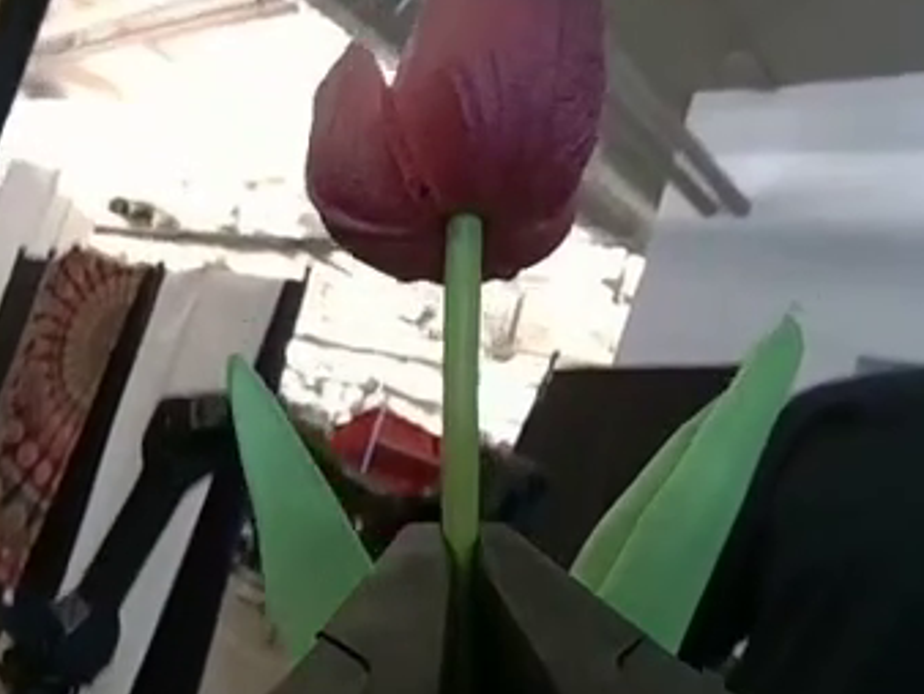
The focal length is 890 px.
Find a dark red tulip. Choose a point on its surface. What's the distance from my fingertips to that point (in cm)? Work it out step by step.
Where the fingertips would meet: at (463, 573), depth ≈ 11.0 cm
Dark red tulip: at (463, 140), depth ≈ 9.6 cm
Ahead = object depth - fingertip depth = 9.6 - 11.0 = -1.4 cm
Right of the fingertips ≈ -0.1 cm
Down from the fingertips ≈ -4.9 cm
Straight-line distance = √(ahead² + right² + down²) = √((-1.4)² + (-0.1)² + (-4.9)²) = 5.1 cm
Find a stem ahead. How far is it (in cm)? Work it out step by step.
Pixel: (463, 277)
Opposite edges: (459, 569), (463, 214)
Apparent size = √((463 - 459)² + (569 - 214)²) = 355 px
Real size ≈ 4.0 cm
Depth = focal length × real size / apparent size = 890 × 4.0 / 355 = 10.0 cm
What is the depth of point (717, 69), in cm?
335.5
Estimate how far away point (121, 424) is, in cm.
328.1
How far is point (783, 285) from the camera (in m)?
3.035
